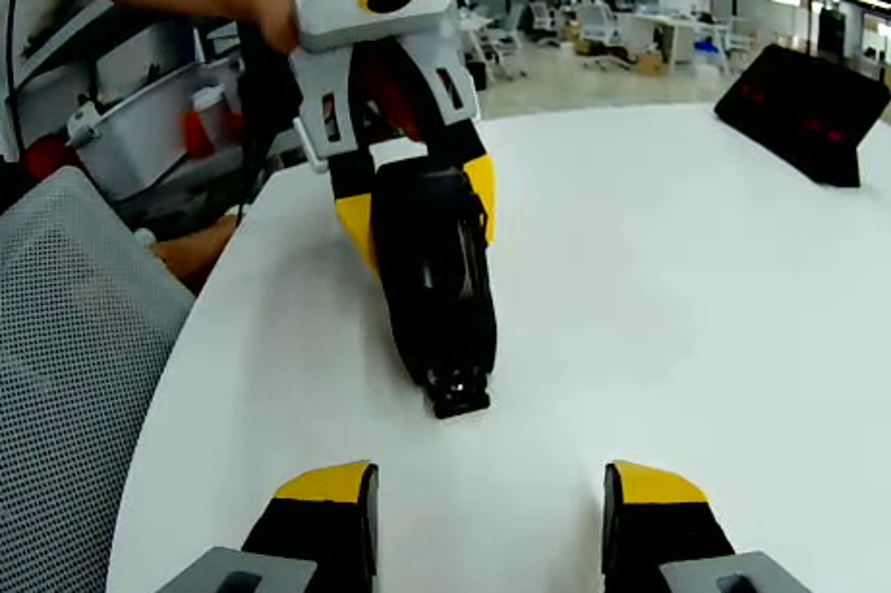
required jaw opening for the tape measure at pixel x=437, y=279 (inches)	1.8
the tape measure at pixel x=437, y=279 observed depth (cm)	16.1
